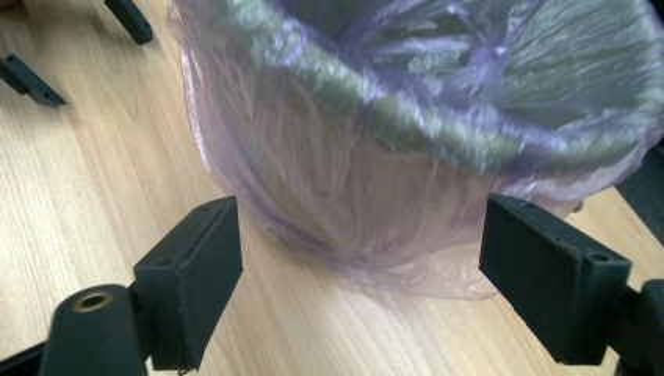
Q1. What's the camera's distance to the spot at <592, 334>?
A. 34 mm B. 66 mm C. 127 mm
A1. B.

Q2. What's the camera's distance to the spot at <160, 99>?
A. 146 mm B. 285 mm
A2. B.

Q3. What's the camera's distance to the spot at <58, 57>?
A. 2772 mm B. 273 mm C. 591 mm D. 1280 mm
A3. B.

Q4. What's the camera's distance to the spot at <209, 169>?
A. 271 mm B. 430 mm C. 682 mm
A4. A.

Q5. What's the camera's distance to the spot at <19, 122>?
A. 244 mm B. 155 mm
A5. A.

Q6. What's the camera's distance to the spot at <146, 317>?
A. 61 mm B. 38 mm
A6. A.

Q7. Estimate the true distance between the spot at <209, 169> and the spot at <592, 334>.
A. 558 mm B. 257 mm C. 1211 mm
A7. B.

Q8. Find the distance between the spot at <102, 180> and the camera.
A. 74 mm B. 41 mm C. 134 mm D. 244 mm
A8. D.

